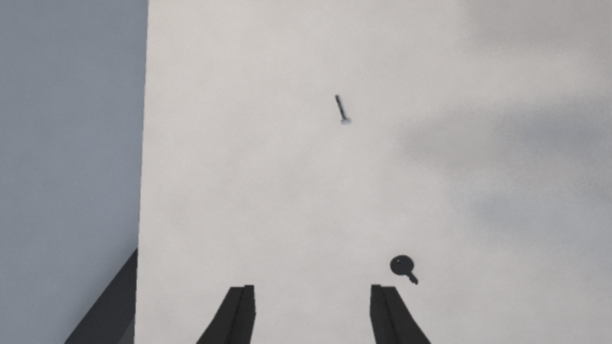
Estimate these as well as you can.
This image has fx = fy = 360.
> How does the arm need to move the fingertips, in the gripper frame, to reach point (479,41)? [mm]
130 mm right / 63 mm up / 223 mm forward
> Sideways adjustment for the key? [mm]
96 mm right
> Operator check: point (286,96) left or right of TCP?
Left
> How much farther forward along the gripper's pointing direction is the bolt than the fingertips? [mm]
229 mm
> What offset, measured in the gripper's frame, separates the fingertips from point (251,76)? [mm]
49 mm left / 35 mm up / 233 mm forward
> Going 100 mm along the direction the fingers point: short of the key still? Answer yes or no.
Yes
> From the wrist cam's point of view, where is the bolt relative to the gripper's aim, horizontally and vertically? [mm]
28 mm right / 1 mm up
